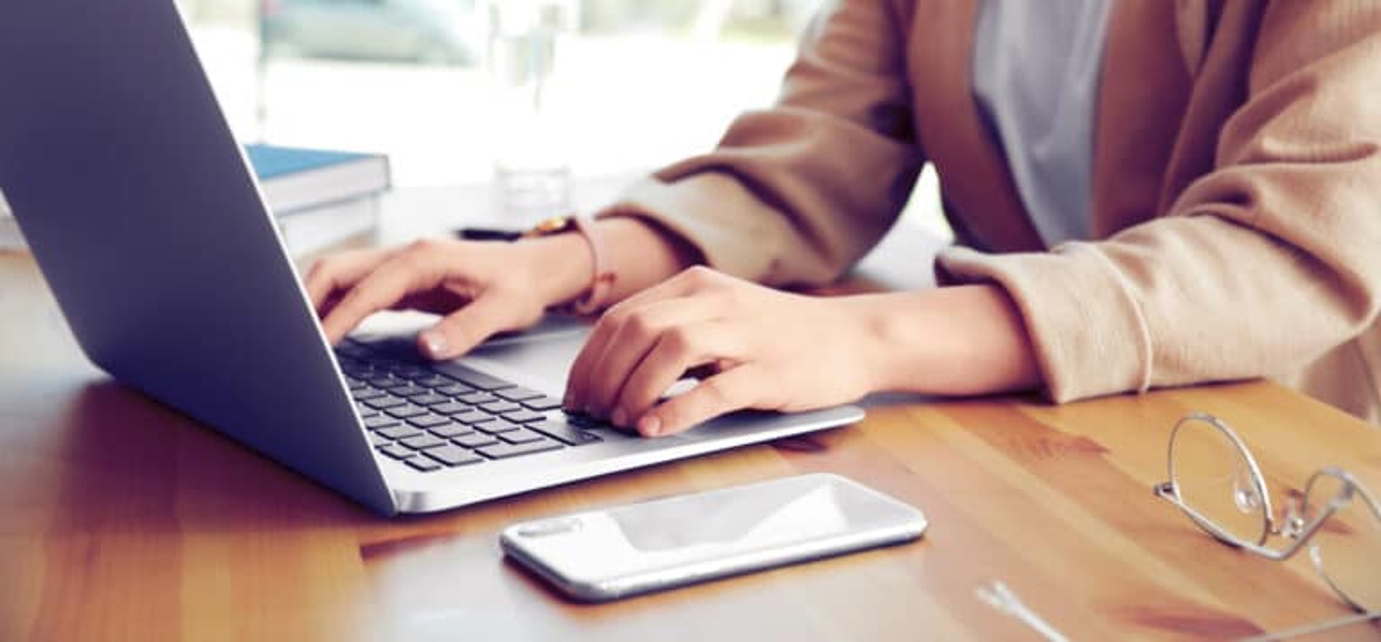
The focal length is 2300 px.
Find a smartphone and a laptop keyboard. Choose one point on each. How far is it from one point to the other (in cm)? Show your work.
Smartphone: at (709, 536), depth ≈ 76.7 cm
Laptop keyboard: at (452, 410), depth ≈ 88.6 cm
Offset in the image plane ≈ 10.5 cm
Depth offset = 88.6 - 76.7 = 11.9 cm
Straight-line distance = √(offset in the image plane² + depth offset²) = √(10.5² + 11.9²) = 15.9 cm
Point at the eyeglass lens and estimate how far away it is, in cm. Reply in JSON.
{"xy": [1218, 481], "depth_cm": 81.7}
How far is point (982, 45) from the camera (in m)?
1.290
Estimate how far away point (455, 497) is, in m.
0.795
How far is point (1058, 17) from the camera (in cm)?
128.8
